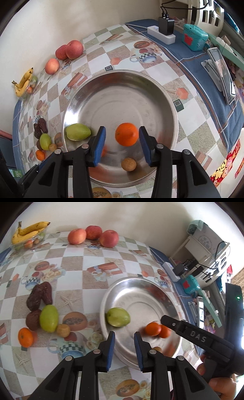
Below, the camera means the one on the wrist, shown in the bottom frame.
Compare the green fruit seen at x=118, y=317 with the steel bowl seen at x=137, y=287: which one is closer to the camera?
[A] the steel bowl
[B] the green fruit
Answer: B
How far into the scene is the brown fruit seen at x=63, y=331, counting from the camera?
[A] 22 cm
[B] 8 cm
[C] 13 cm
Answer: C
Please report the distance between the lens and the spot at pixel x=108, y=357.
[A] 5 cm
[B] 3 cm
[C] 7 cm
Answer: C
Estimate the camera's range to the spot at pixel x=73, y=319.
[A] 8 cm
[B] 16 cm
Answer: B
